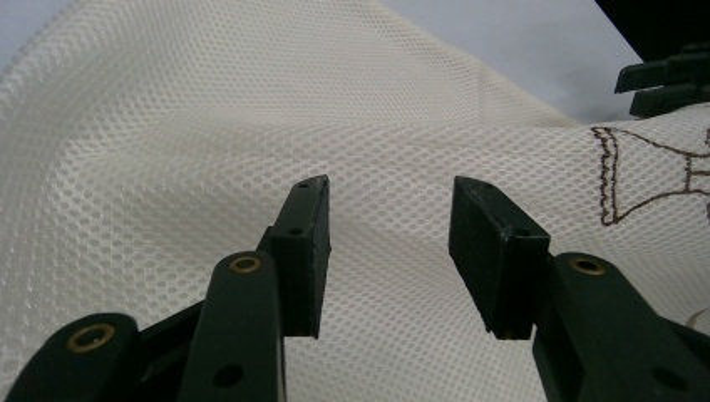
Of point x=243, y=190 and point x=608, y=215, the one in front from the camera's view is point x=243, y=190.
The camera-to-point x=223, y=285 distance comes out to 2.7 inches.
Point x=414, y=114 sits 10.5 inches from the camera.
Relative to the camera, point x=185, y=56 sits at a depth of 7.9 inches.
